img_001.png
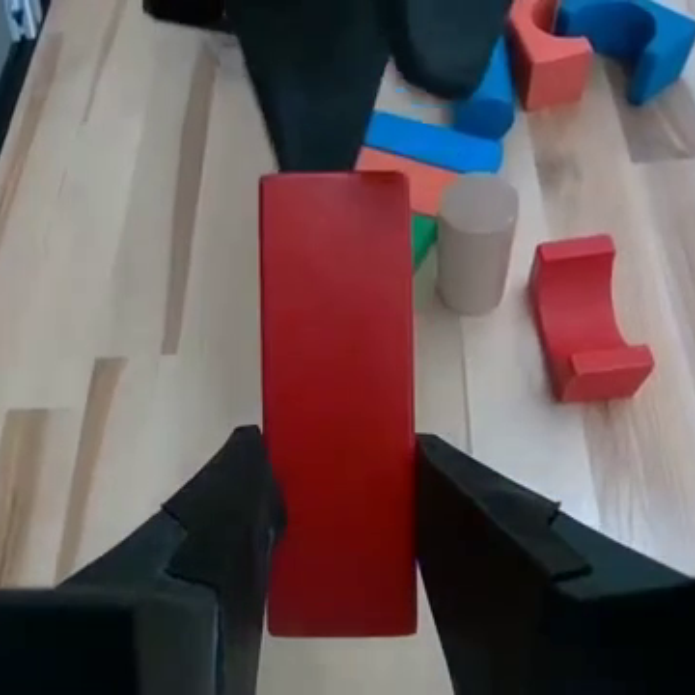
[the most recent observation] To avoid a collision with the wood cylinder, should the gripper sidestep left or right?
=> left
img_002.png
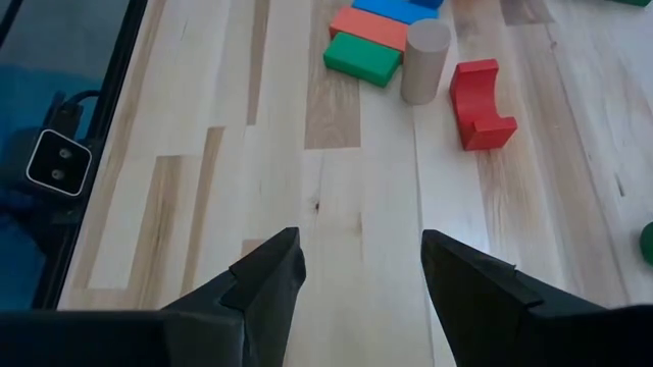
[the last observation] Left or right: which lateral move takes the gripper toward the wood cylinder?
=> right
